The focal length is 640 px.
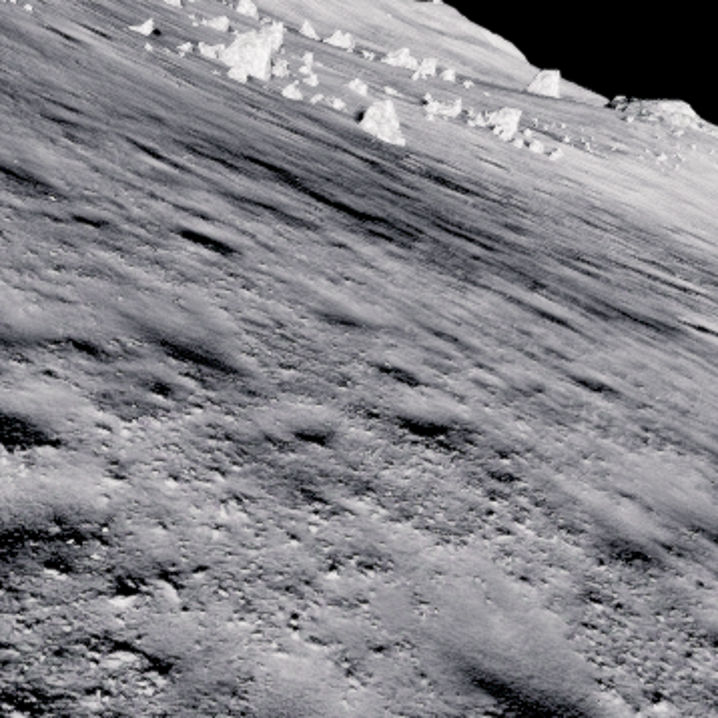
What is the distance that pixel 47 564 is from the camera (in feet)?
10.7

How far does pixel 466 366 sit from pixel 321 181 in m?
7.74

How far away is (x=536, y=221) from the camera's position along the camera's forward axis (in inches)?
865

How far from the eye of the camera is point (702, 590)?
5.57 meters

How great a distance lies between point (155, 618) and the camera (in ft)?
10.6

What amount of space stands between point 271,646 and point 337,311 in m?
5.24

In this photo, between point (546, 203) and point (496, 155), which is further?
point (496, 155)

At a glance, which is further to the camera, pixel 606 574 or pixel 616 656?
pixel 606 574

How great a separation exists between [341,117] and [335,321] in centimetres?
1947

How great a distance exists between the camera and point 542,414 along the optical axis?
7791 millimetres

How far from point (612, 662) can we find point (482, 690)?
124 centimetres

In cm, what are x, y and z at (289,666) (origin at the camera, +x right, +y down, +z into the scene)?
(-37, 166, 326)

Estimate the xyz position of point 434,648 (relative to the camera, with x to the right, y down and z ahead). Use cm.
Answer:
(46, 179, 375)

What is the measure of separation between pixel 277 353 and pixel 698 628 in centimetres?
448

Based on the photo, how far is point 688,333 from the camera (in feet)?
52.8

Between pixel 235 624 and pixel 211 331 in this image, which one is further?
pixel 211 331

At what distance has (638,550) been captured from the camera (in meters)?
5.77

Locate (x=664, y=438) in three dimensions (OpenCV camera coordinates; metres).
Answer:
(4.20, 1.12, 8.75)

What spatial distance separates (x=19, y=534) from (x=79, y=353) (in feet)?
6.73

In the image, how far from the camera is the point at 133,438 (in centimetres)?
447

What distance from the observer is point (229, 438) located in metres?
4.90

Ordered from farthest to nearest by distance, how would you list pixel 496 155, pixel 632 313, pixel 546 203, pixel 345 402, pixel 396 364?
pixel 496 155 → pixel 546 203 → pixel 632 313 → pixel 396 364 → pixel 345 402

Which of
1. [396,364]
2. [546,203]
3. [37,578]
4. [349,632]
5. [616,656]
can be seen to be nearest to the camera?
[37,578]
